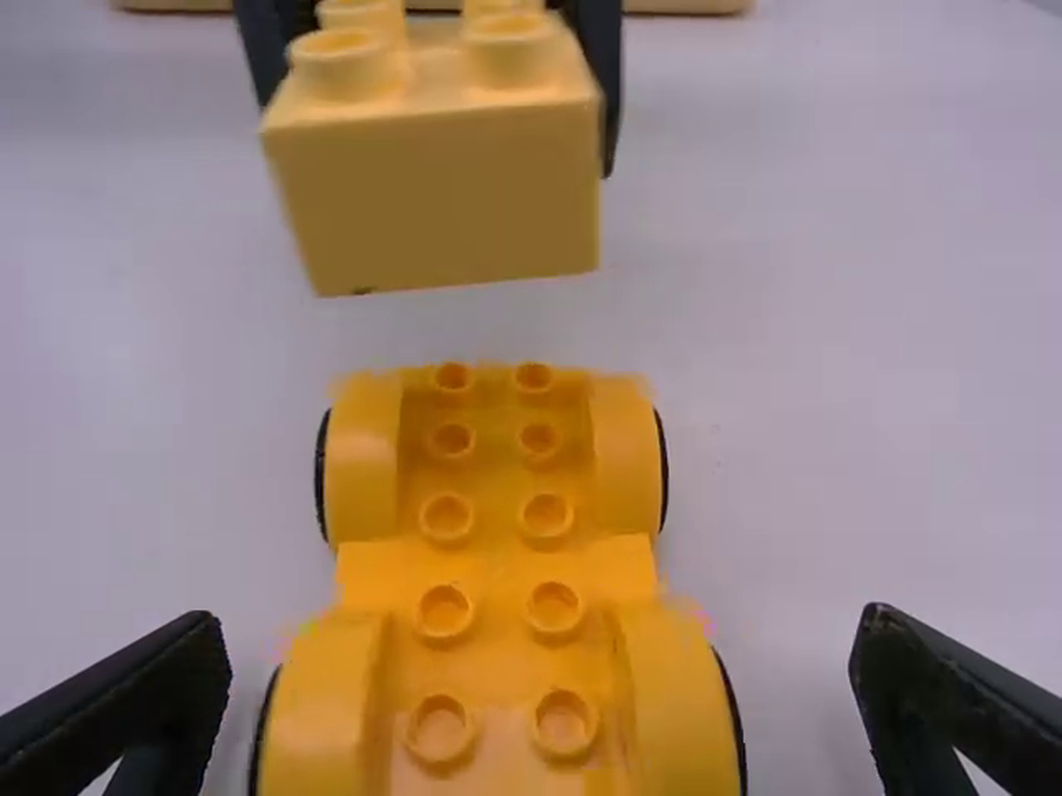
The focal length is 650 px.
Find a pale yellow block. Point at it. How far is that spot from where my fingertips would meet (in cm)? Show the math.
Where the fingertips would meet: pixel (537, 644), depth ≈ 9.5 cm
Pale yellow block: pixel (440, 193), depth ≈ 6.7 cm
Ahead = object depth - fingertip depth = 6.7 - 9.5 = -2.8 cm
Right of the fingertips ≈ -1.0 cm
Down from the fingertips ≈ -5.7 cm
Total distance = sqrt(ahead^2 + right^2 + down^2) = sqrt((-2.8)^2 + (-1.0)^2 + (-5.7)^2) = 6.4 cm
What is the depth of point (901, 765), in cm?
8.2
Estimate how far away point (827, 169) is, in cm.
25.7
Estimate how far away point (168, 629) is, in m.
0.084
